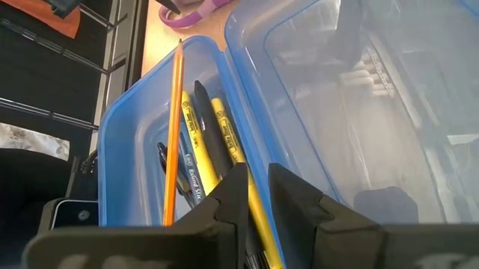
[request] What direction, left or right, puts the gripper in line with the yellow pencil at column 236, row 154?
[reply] left
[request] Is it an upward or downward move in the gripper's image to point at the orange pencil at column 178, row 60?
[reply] up
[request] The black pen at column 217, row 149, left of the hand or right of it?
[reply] left
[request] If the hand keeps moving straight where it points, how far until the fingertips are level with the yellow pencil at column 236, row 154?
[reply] 51 mm
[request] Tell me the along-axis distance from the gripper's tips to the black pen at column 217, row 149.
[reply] 56 mm
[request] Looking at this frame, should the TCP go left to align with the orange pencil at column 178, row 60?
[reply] yes
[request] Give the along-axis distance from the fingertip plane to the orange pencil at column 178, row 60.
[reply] 93 mm
